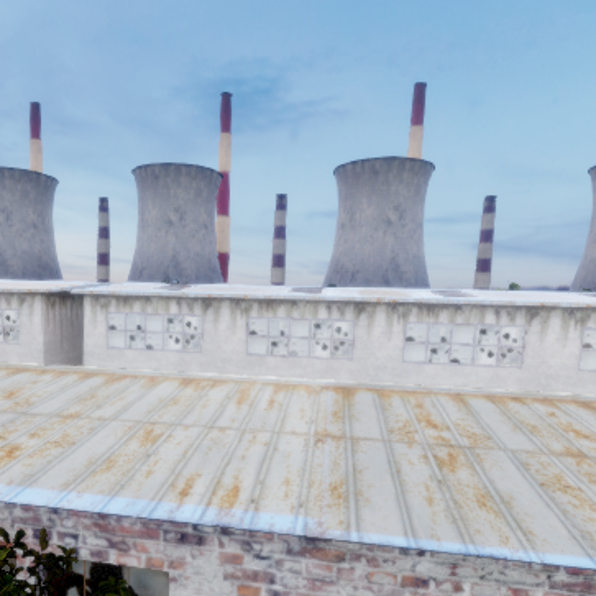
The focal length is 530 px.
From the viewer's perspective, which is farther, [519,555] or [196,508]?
[196,508]

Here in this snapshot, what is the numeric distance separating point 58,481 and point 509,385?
82.1 ft

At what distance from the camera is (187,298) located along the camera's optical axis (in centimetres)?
2826

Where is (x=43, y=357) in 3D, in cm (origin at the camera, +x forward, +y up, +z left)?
(2880, -343, 1488)

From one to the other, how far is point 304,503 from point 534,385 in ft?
78.8

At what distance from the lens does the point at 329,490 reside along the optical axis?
6.30 metres

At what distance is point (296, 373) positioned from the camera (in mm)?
27765

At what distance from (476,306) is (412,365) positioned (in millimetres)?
4089

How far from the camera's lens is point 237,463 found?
6914 millimetres

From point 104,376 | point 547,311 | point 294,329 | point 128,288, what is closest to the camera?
point 104,376

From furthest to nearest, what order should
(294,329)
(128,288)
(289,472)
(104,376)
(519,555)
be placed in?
(294,329) → (128,288) → (104,376) → (289,472) → (519,555)

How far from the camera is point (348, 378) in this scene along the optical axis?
27585mm

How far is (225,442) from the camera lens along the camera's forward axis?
25.2 ft

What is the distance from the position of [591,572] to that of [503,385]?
75.5 ft

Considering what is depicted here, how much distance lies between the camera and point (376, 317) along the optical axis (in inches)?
1088

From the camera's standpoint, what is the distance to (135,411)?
8.96 meters

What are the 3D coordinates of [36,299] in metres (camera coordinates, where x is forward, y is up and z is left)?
(28.79, -0.10, 15.04)

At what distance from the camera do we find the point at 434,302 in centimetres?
2707

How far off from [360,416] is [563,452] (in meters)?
3.06

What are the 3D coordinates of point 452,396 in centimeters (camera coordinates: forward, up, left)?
(1093, -205, -304)

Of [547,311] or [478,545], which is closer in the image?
[478,545]

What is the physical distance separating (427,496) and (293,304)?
2177cm

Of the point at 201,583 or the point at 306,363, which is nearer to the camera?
the point at 201,583
